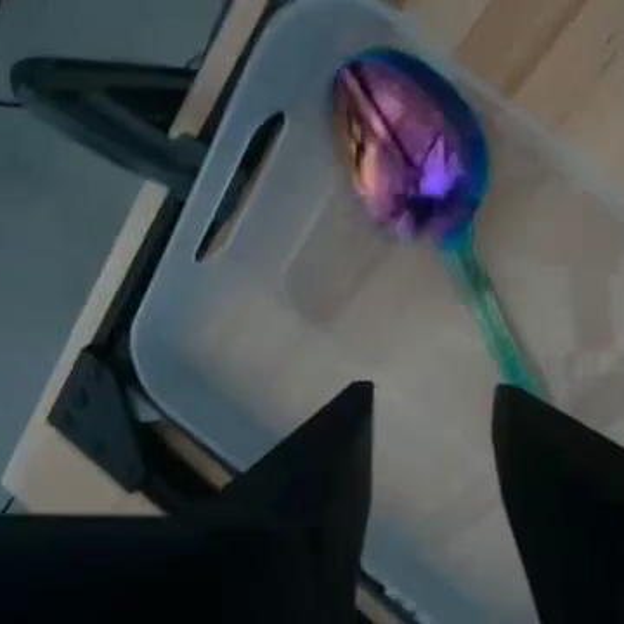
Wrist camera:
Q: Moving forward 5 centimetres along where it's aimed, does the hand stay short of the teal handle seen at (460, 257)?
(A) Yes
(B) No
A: (A)
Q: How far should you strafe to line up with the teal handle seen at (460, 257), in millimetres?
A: Right by 16 millimetres
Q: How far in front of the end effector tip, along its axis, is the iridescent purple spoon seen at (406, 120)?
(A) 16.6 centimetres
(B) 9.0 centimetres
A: (B)
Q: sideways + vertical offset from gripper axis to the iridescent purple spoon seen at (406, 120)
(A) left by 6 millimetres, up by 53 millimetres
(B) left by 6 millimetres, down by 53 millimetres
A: (A)
